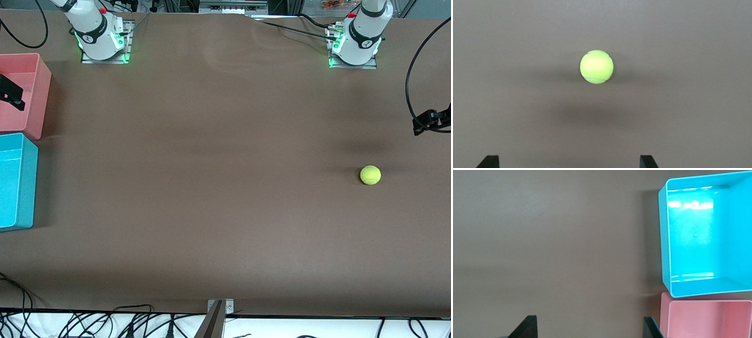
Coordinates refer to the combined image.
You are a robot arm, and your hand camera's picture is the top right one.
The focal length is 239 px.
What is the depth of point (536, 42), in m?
0.50
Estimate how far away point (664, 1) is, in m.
0.47
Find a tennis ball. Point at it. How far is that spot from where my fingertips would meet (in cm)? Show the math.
Where the fingertips would meet: at (570, 159), depth ≈ 16.4 cm
Tennis ball: at (597, 66), depth ≈ 45.4 cm
Ahead = object depth - fingertip depth = 45.4 - 16.4 = 29.0 cm
Right of the fingertips ≈ 3.3 cm
Down from the fingertips ≈ -6.7 cm
Total distance = sqrt(ahead^2 + right^2 + down^2) = sqrt(29.0^2 + 3.3^2 + (-6.7)^2) = 29.9 cm
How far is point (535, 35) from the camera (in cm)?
50.0
